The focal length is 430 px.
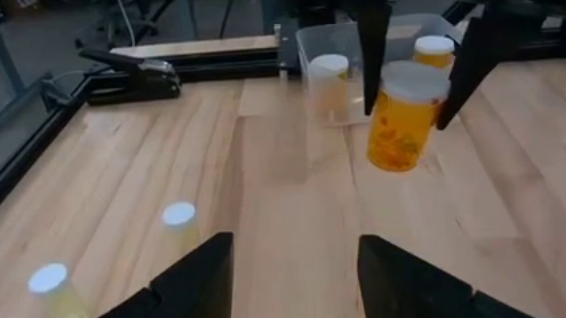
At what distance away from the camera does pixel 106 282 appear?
1.180ft

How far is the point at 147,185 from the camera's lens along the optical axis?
0.47 meters

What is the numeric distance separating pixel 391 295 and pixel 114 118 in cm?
59.1

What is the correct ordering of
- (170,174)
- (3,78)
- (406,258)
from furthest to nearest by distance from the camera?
(3,78) → (170,174) → (406,258)

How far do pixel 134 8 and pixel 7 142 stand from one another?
181.0 cm

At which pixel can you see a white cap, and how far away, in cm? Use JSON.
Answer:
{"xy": [414, 80], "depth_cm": 28.1}

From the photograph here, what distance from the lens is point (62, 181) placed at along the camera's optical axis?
19.22 inches

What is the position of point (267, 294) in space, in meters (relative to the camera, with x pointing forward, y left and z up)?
(0.338, 0.012, -0.108)

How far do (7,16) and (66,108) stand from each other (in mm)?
4673

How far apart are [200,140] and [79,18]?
4.17 meters

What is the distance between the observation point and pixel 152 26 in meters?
3.50

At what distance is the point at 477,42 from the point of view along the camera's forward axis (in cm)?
26.3

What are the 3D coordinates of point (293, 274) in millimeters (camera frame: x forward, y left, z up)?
(353, -8, -96)

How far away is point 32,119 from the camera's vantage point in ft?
8.28

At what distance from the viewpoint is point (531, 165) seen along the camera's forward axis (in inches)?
17.71

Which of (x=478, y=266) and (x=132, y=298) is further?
(x=478, y=266)

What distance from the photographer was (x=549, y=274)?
0.34 meters

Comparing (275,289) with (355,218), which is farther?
(355,218)
